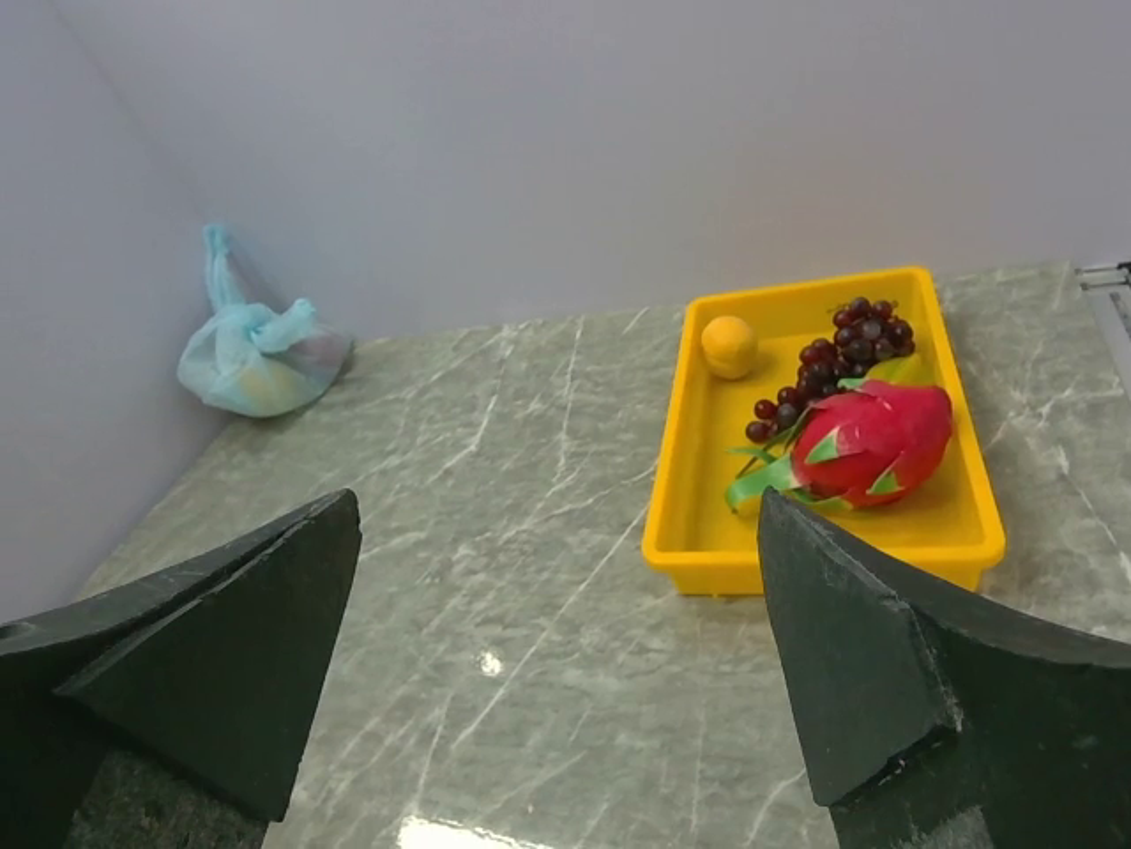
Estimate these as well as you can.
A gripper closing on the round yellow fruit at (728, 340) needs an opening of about 0.06 m.
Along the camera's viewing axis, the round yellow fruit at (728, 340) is 0.72 m out.
